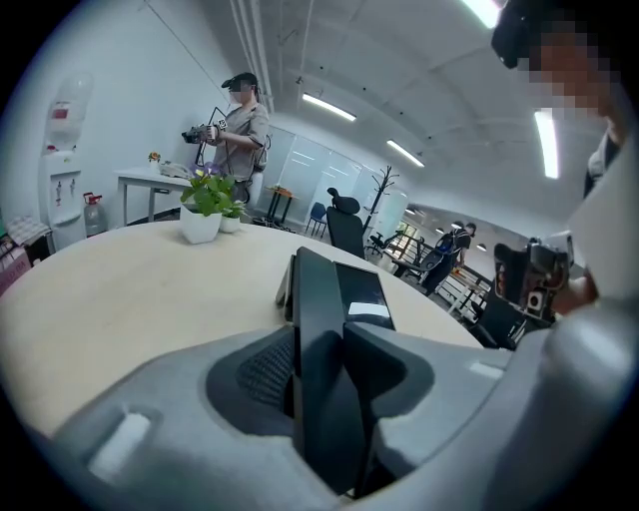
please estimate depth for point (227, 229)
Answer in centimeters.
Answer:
The distance from the camera to point (227, 229) comes out to 35.2 cm.
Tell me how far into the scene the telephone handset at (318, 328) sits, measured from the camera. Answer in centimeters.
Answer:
The telephone handset at (318, 328) lies at roughly 10.3 cm from the camera.
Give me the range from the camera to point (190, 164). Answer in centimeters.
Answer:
The camera is separated from point (190, 164) by 175.9 cm.
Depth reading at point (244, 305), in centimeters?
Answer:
The picture puts point (244, 305) at a depth of 18.3 cm.
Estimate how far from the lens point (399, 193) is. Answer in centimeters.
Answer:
The camera sees point (399, 193) at a depth of 473.7 cm.
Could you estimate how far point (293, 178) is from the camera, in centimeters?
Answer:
From the look of it, point (293, 178) is 390.5 cm from the camera.
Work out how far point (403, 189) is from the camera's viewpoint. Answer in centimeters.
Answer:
Point (403, 189) has a depth from the camera of 466.8 cm.
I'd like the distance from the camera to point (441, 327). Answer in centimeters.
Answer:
The distance between the lens and point (441, 327) is 31.7 cm.
